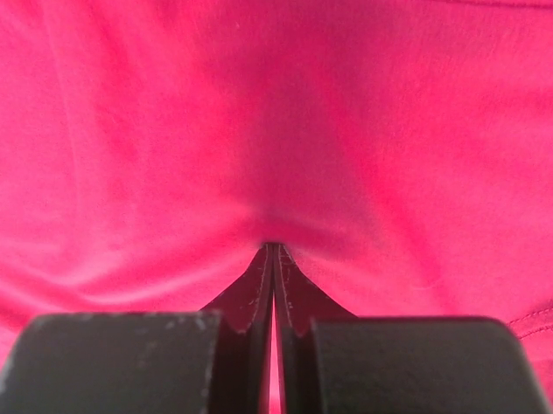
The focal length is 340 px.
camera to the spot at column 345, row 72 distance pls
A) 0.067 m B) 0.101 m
B
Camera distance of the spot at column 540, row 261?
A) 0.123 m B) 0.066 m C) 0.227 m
A
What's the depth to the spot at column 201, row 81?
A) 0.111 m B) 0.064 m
A
